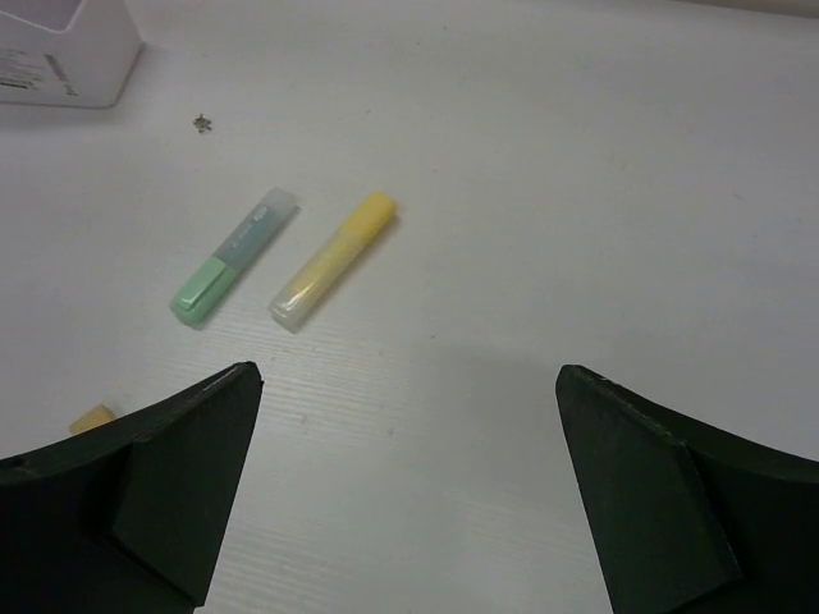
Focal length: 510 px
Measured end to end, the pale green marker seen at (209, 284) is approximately 118 mm.
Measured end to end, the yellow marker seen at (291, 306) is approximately 117 mm.
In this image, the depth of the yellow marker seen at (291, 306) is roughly 332 mm.
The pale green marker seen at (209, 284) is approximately 23 mm in width.
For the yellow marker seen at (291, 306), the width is 23 mm.
